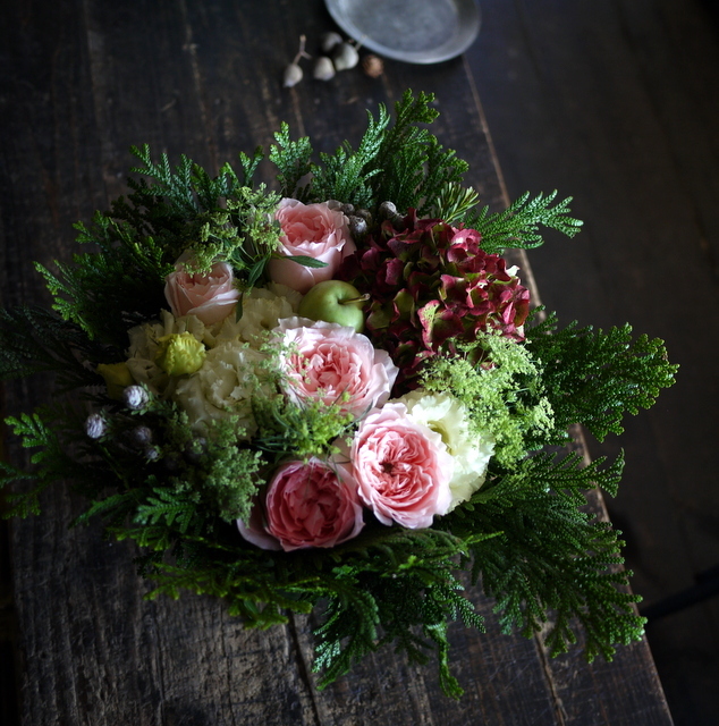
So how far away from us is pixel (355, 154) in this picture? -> ~73.4cm
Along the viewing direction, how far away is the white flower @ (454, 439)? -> ~66.7cm
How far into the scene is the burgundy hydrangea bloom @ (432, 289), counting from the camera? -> ~66.7cm
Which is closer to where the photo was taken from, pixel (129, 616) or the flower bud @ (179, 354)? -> the flower bud @ (179, 354)
